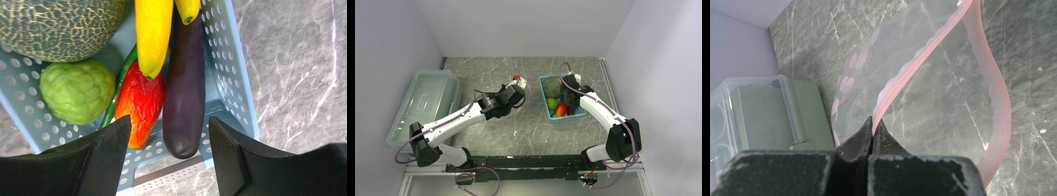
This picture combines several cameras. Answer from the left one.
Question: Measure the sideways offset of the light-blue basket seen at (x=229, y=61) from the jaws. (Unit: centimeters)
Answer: Right: 5.9 cm.

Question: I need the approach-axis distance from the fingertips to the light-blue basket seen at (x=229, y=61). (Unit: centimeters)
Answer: Approx. 6.4 cm.

